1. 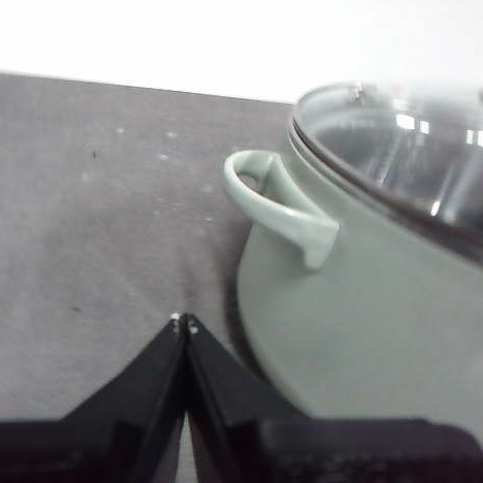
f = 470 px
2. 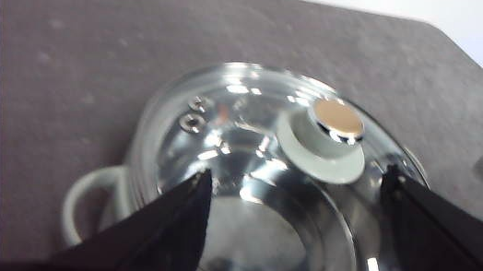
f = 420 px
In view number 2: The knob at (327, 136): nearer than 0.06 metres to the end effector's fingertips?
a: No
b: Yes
a
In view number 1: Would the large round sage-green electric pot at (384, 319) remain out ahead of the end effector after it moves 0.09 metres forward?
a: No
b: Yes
a
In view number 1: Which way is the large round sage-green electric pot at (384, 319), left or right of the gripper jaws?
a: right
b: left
a
